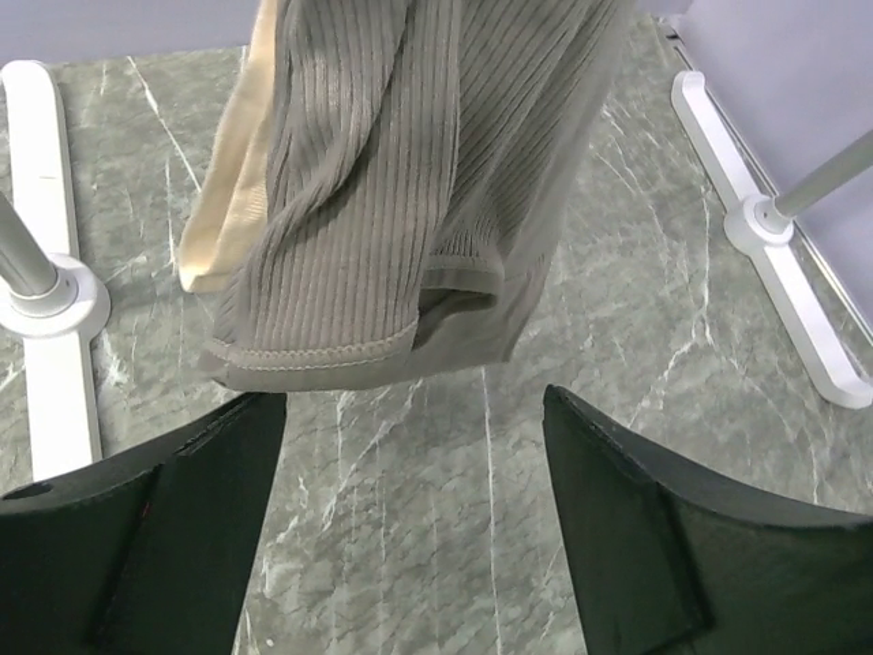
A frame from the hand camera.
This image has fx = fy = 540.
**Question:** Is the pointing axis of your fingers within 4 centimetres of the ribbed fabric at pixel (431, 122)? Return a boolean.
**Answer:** false

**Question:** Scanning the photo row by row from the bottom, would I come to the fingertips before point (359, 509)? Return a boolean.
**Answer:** False.

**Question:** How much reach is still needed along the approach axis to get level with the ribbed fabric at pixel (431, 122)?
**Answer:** Close to 1.6 centimetres.

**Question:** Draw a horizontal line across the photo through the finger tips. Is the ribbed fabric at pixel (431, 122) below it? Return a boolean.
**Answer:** False.

